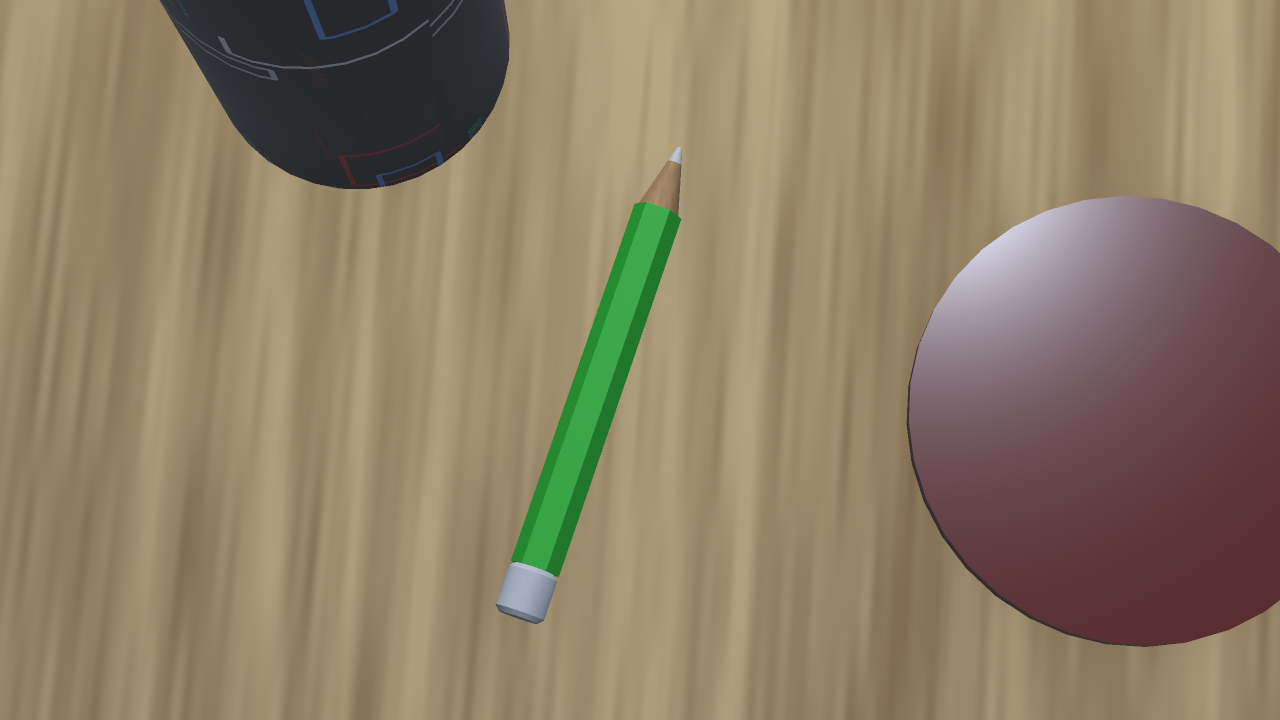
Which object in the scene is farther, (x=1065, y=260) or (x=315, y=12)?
(x=1065, y=260)

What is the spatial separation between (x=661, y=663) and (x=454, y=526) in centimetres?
4.9

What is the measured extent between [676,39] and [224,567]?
0.463ft

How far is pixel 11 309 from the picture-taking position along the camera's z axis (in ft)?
1.522

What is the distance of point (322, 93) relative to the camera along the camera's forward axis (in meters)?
0.400

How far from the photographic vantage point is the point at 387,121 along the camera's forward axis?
423 millimetres

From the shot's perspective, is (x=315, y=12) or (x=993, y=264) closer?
(x=315, y=12)

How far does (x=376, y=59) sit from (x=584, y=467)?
0.327 ft

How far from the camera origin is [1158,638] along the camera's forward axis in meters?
0.448

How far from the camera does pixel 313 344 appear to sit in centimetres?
46.3

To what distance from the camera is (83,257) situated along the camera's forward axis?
0.466m

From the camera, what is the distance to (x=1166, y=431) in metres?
0.456

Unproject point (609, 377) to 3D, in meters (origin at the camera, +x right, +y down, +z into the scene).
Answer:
(-0.006, 0.003, 0.452)

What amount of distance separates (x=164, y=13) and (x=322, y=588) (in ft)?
0.407

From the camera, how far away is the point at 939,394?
0.457 metres

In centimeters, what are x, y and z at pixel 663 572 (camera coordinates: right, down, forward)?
(0.5, 4.2, 45.4)

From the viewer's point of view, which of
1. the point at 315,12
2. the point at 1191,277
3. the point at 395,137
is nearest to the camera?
the point at 315,12
